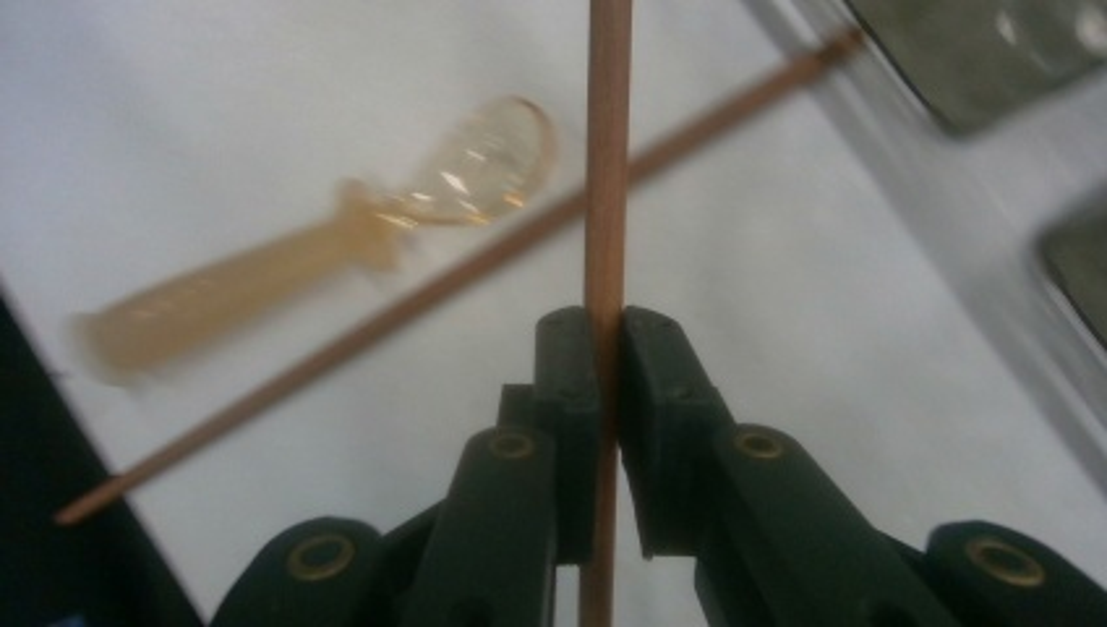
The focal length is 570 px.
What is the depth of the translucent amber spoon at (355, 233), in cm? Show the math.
Actual size ≈ 12.9 cm
Endpoints: (107, 364), (553, 130)
Size in the image = √((553 − 107)² + (364 − 130)²) = 504 px
Depth = focal length × actual size ÷ size in the image = 570 × 12.9 ÷ 504 = 14.6 cm
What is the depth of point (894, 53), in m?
0.156
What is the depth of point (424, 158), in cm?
15.9
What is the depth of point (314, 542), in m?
0.055
